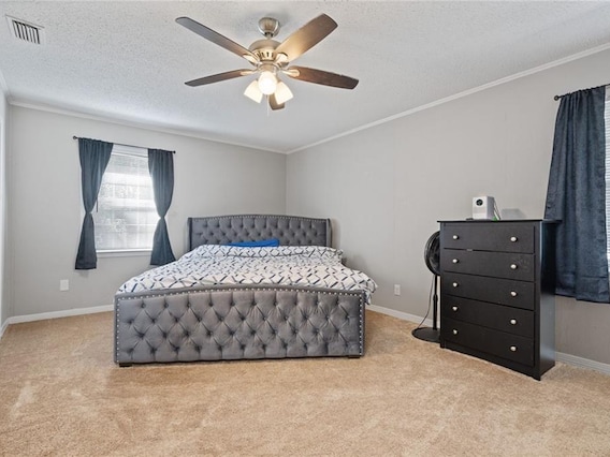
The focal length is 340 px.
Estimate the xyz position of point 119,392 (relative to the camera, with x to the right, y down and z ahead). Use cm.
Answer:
(-127, 112, 233)

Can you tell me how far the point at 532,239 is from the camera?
2.58m

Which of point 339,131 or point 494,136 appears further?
point 339,131

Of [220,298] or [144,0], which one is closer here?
[144,0]

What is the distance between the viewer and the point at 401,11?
221 cm

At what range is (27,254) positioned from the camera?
13.3 ft

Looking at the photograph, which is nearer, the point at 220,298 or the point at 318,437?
the point at 318,437

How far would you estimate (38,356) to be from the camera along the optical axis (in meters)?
2.95

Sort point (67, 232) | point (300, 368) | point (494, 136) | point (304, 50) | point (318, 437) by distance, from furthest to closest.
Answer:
1. point (67, 232)
2. point (494, 136)
3. point (300, 368)
4. point (304, 50)
5. point (318, 437)

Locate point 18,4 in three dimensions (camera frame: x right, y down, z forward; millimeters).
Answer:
(-1863, -1458, 2209)

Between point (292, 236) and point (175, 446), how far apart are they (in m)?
3.86

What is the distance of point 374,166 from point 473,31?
2.26m

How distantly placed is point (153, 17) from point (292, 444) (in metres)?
2.81

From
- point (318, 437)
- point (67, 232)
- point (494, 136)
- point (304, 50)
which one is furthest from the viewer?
point (67, 232)

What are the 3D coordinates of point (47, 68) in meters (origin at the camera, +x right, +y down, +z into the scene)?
(-2.34, -1.46, 3.08)

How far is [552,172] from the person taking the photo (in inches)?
111

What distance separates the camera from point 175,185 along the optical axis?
5.11 meters

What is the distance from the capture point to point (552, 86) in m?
2.93

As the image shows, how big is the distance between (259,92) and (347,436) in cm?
242

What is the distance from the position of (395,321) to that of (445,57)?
287 cm

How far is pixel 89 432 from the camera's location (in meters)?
1.87

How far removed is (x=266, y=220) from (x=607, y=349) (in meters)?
4.27

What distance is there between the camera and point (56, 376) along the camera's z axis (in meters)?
2.57
